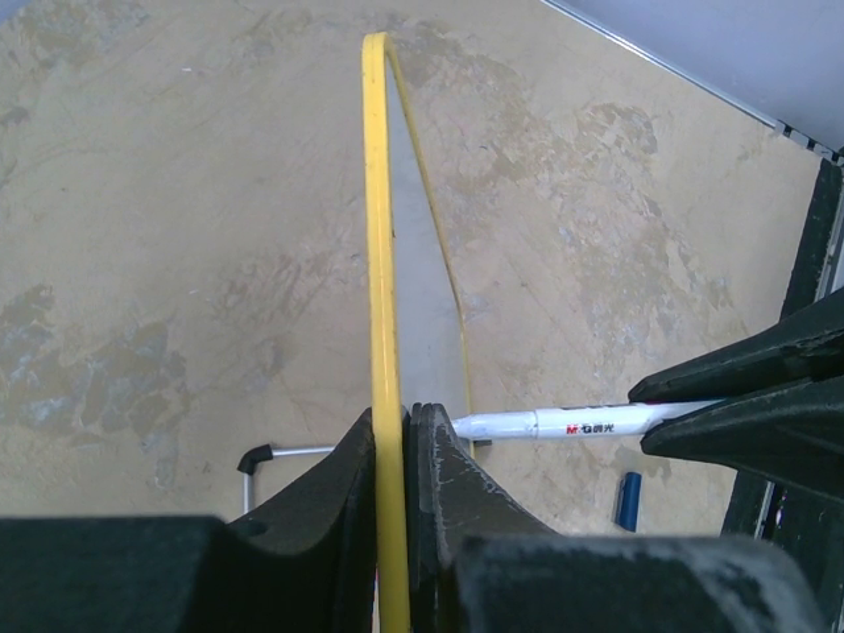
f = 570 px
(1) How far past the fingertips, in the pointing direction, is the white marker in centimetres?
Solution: 1.1cm
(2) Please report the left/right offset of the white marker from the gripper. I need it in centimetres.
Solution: right 6.1cm
